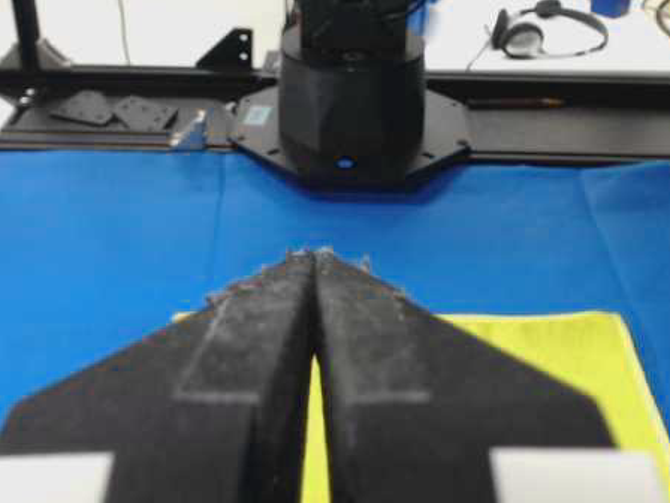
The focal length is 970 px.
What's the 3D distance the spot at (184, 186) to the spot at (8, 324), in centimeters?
roughly 20.3 centimeters
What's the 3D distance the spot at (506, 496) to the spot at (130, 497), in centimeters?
roughly 3.0 centimeters
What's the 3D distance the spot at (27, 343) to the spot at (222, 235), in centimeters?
roughly 16.4 centimeters
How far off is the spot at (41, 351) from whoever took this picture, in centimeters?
The depth is 60.0 centimeters.
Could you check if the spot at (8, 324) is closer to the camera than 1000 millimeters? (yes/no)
Yes.
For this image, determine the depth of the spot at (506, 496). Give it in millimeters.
Roughly 78 millimeters.
